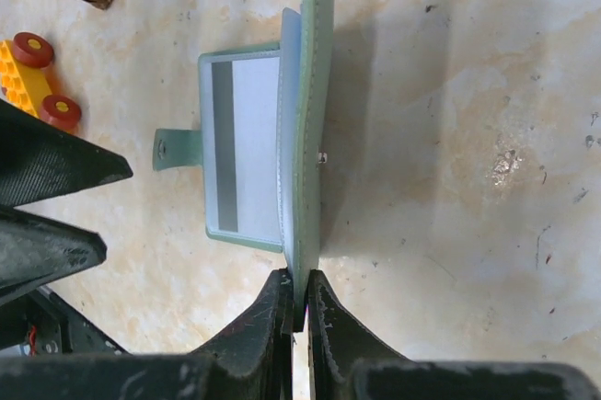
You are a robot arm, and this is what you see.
Please find the distance between the yellow toy and the gripper's fingertips.
Answer: 32.5 cm
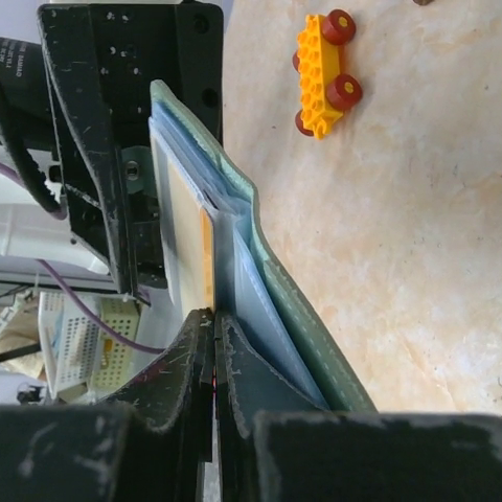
Please find the distance between the green cover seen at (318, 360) and the gripper's fingertips.
Answer: 5.3 cm
